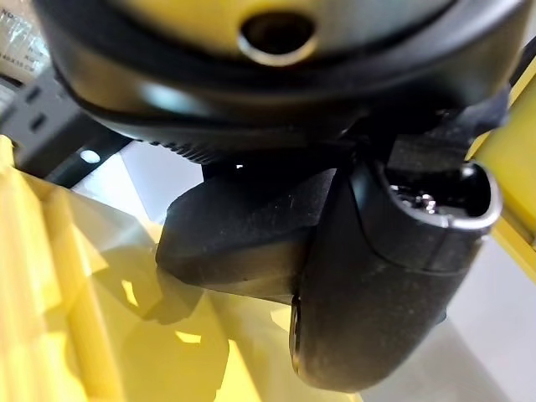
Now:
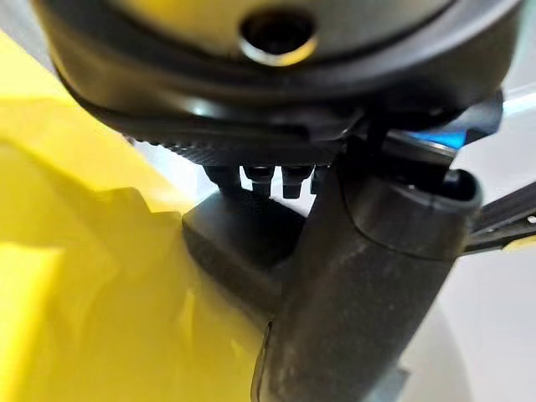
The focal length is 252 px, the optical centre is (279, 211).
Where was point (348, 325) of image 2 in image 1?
on the gripper
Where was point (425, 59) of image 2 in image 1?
on the gripper
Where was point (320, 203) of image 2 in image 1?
on the gripper
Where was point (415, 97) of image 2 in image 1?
on the gripper
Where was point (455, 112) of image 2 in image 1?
on the gripper
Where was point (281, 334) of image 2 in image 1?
on the gripper
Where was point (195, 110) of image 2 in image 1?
on the gripper
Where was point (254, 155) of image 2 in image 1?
on the gripper
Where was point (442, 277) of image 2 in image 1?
on the gripper
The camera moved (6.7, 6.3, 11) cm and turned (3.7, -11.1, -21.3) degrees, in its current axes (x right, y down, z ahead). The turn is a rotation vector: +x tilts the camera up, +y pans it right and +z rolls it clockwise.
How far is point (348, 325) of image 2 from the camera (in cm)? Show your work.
Same point in image 1: it moves with the camera, so can't triangulate
Depth ≈ 6.2 cm
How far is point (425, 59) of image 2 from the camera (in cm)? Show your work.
Same point in image 1: it moves with the camera, so can't triangulate
Depth ≈ 3.9 cm
